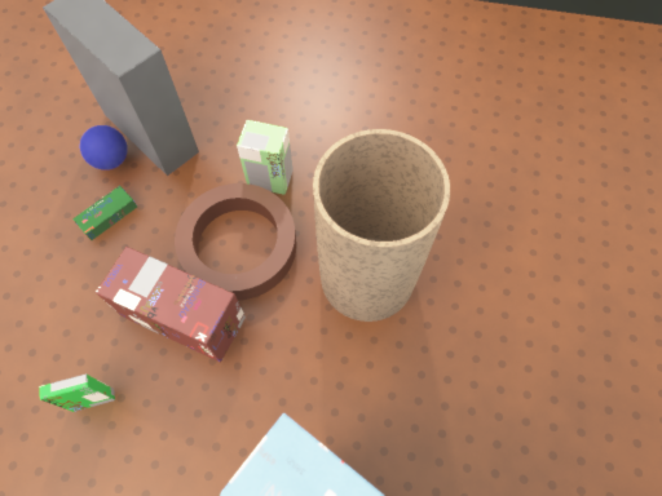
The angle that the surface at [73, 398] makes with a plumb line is 0 degrees.
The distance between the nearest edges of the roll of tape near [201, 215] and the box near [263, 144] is 0.9 centimetres.
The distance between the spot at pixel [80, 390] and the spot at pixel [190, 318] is 9.4 centimetres.
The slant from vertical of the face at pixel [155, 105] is 0 degrees.
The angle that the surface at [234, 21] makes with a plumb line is 90 degrees.
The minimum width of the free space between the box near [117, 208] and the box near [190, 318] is 6.4 centimetres.
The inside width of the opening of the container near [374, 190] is 8.2 centimetres.
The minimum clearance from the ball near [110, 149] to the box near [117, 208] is 2.2 centimetres.
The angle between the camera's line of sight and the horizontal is 65 degrees.
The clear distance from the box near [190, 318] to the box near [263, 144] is 11.9 centimetres.
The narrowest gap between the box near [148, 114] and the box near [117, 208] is 4.1 centimetres.
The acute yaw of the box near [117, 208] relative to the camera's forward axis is 47 degrees.
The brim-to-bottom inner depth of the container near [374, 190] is 15.6 centimetres.
